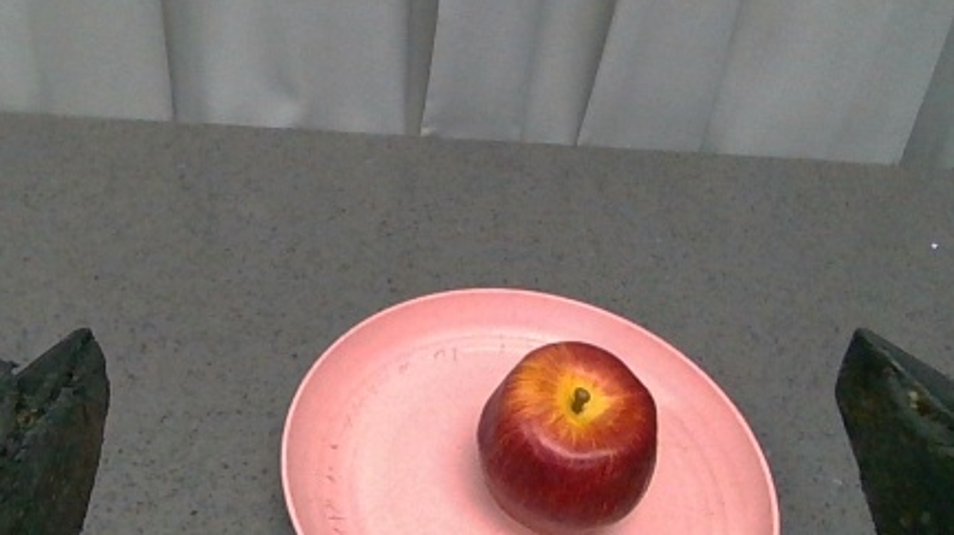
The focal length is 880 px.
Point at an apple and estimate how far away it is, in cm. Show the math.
Pixel: (567, 432)
Endpoints: (508, 511), (631, 373)
Size in pixels = √((631 - 508)² + (511 - 373)²) = 185 px
Actual size ≈ 8.0 cm
Depth = focal length × actual size / size in pixels = 880 × 8.0 / 185 = 38.1 cm
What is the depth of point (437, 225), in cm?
60.4
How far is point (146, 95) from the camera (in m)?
0.698
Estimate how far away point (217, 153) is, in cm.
66.8
